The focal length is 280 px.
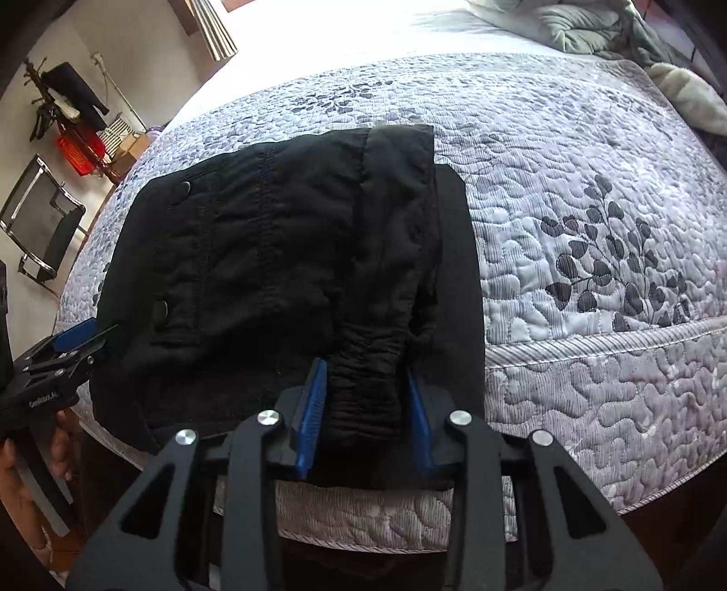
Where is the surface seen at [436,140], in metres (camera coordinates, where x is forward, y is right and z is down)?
(0.266, 0.079, -0.176)

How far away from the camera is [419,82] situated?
35.5 cm

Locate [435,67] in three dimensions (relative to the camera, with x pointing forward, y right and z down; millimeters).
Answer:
(382, 135, -441)

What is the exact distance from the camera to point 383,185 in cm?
13.2

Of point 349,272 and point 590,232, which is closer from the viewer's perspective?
point 349,272

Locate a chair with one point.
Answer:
(41,227)

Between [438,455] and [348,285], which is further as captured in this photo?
[348,285]

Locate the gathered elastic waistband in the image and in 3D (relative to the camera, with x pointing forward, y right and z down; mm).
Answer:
[364, 382], at (124, 0, 37)

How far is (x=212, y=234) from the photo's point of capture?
0.468 feet

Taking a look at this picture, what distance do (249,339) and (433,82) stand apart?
1.529ft

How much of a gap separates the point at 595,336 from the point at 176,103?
2729 mm

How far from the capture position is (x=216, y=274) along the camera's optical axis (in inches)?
5.49

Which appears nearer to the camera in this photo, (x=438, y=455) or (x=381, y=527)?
(x=438, y=455)

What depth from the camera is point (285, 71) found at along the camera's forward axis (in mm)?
558

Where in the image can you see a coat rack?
(35,77)

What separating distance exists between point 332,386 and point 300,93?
21.90 inches

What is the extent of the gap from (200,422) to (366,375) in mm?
105

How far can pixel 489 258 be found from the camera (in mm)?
201

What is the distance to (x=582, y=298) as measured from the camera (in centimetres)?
17.1

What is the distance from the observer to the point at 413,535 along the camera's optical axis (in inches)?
5.36
